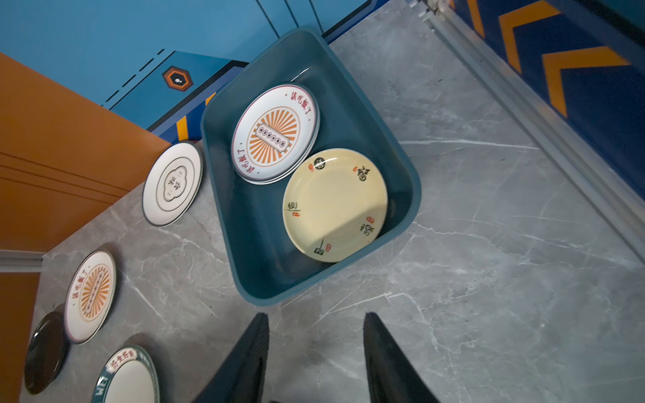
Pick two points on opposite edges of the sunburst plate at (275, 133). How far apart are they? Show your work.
Real size: about 17.7 cm
Edges: (237, 172), (313, 96)
Apparent size = sqrt((313 - 237)^2 + (172 - 96)^2) = 107 px
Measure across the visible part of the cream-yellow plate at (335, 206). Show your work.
Real size: about 15.3 cm
Edges: (287, 232), (382, 175)
Apparent size = sqrt((382 - 287)^2 + (232 - 175)^2) = 111 px
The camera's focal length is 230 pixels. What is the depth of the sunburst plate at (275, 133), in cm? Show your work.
Depth = focal length * real size / apparent size = 230 * 17.7 / 107 = 38.0 cm
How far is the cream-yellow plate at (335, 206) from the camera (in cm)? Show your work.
Depth = focal length * real size / apparent size = 230 * 15.3 / 111 = 31.7 cm
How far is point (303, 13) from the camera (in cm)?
38.6
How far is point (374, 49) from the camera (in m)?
0.38
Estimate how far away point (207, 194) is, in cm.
45.5
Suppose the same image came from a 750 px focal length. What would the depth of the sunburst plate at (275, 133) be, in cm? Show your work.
Depth = focal length * real size / apparent size = 750 * 17.7 / 107 = 124.1 cm
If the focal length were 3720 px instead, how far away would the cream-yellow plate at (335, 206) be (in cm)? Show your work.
Depth = focal length * real size / apparent size = 3720 * 15.3 / 111 = 512.8 cm
